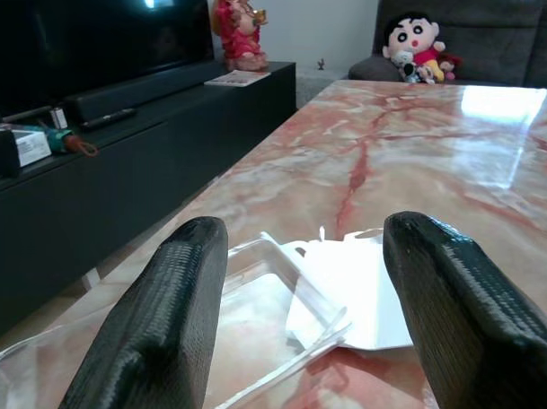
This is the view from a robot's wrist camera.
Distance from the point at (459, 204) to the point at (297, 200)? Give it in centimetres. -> 15.1 cm
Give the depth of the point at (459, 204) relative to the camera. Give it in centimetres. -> 33.7 cm
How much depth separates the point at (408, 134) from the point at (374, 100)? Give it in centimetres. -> 16.8 cm
